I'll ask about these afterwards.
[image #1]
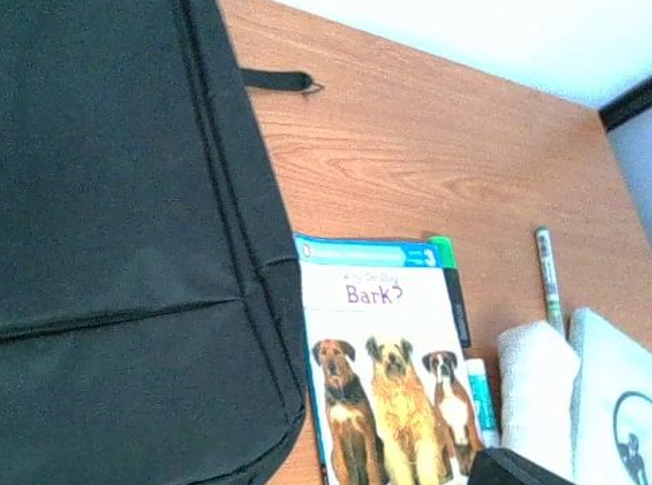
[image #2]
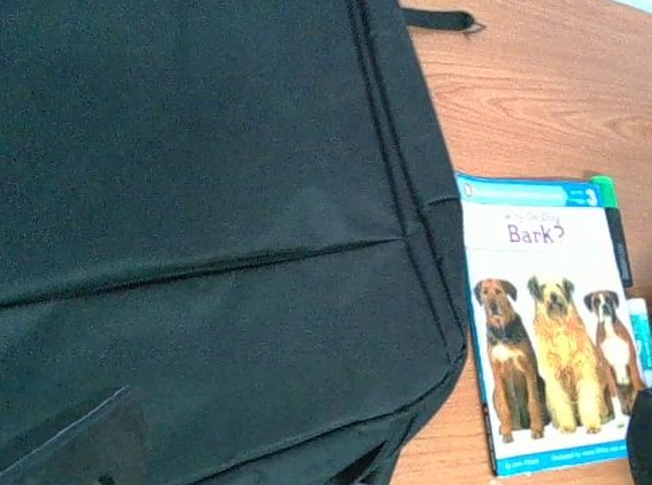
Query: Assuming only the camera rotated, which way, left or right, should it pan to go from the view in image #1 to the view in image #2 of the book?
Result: left
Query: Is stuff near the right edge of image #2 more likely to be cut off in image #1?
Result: no
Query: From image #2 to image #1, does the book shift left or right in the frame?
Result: left
